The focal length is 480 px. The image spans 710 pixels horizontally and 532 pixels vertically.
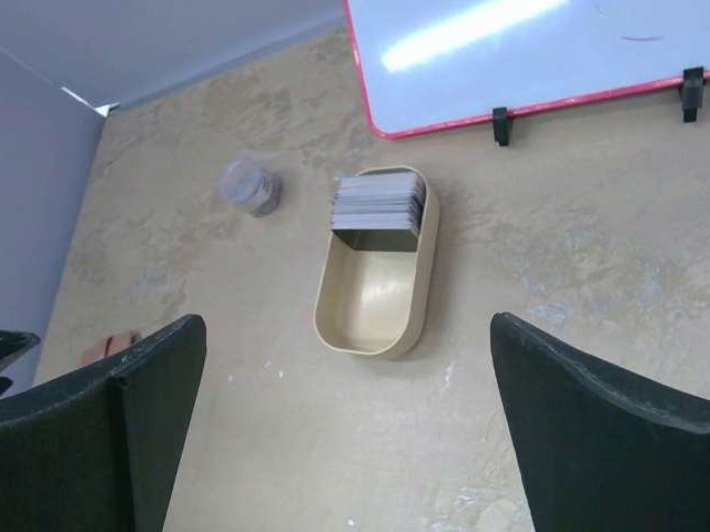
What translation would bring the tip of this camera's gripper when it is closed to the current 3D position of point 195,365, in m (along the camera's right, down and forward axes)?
(-0.044, 0.011, -0.011)

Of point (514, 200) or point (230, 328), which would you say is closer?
point (514, 200)

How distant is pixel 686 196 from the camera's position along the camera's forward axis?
385 mm

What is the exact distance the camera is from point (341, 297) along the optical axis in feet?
1.631

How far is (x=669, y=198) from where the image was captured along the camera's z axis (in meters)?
0.390

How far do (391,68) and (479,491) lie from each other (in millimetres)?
410

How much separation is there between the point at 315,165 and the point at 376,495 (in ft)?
1.229

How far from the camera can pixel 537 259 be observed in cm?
42.6

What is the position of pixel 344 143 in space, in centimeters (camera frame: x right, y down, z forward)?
(-1.3, -14.7, 58.1)

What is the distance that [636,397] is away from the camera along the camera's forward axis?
8.2cm

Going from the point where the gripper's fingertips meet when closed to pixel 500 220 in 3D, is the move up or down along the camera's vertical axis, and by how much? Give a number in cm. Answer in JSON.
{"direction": "up", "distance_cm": 6.1}

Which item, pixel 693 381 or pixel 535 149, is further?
pixel 535 149

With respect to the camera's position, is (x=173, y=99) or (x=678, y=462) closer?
(x=678, y=462)

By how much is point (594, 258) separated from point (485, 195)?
11.7 centimetres

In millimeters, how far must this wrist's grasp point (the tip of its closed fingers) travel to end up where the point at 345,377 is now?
341

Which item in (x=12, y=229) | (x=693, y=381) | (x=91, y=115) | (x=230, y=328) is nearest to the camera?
(x=693, y=381)

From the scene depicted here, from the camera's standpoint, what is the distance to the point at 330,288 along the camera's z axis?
487mm

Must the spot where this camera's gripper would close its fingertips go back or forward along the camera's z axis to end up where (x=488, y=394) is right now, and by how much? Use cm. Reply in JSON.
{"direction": "forward", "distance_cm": 25.8}

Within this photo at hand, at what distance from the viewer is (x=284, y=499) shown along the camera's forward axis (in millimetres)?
467

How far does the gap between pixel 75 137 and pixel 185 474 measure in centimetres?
68.3

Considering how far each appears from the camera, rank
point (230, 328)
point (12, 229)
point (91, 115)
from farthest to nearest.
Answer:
1. point (91, 115)
2. point (12, 229)
3. point (230, 328)

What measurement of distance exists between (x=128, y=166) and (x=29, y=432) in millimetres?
829

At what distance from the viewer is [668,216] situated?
38.6 centimetres

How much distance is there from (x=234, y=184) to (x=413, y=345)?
0.966 ft

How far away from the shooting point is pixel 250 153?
65.8 cm

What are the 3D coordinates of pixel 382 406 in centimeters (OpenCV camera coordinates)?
(2.5, 13.2, 45.0)

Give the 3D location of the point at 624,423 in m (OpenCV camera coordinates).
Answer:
(0.043, 0.025, 0.077)
